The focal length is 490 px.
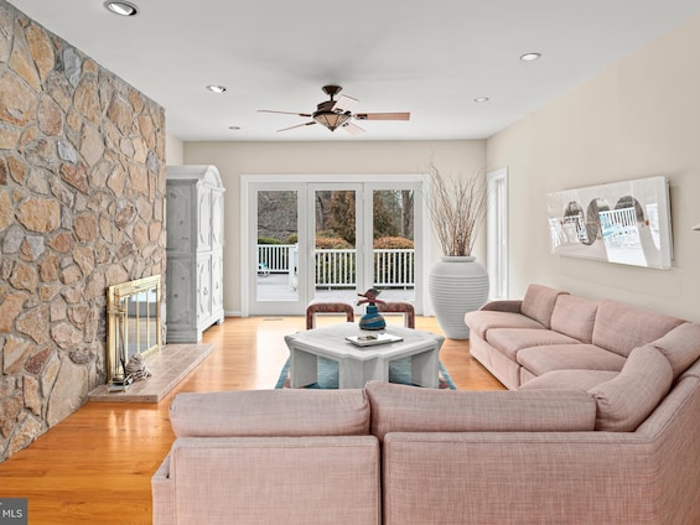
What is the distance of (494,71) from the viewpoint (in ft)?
13.1

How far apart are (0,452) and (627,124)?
457cm

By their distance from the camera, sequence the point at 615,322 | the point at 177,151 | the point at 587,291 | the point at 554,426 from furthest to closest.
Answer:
1. the point at 177,151
2. the point at 587,291
3. the point at 615,322
4. the point at 554,426

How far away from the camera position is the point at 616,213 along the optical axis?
361 cm

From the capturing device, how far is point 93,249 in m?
3.58

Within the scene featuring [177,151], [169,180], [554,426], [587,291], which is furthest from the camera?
[177,151]

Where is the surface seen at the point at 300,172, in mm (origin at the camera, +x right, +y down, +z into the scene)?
(-711, -1281, 6901)

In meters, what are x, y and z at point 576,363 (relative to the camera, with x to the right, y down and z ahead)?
(1.40, 0.62, 3.03)

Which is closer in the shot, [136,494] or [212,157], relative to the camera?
[136,494]

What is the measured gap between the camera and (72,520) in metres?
2.11

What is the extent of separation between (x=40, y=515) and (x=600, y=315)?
3570 mm

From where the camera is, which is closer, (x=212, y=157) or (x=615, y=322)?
(x=615, y=322)

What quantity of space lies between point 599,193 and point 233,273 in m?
4.86

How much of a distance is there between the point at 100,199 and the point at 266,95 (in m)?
1.83

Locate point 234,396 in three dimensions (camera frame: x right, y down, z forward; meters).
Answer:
(-0.39, 0.45, 1.62)

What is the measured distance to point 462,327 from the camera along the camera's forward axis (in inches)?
220

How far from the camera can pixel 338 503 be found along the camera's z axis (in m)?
1.51

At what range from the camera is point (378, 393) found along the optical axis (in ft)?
5.43

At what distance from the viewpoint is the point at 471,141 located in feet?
22.6

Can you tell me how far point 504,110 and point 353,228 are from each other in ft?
8.68

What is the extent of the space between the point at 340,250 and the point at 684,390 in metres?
5.33

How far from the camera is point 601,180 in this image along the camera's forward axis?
3.95 metres

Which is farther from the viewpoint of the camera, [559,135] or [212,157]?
[212,157]
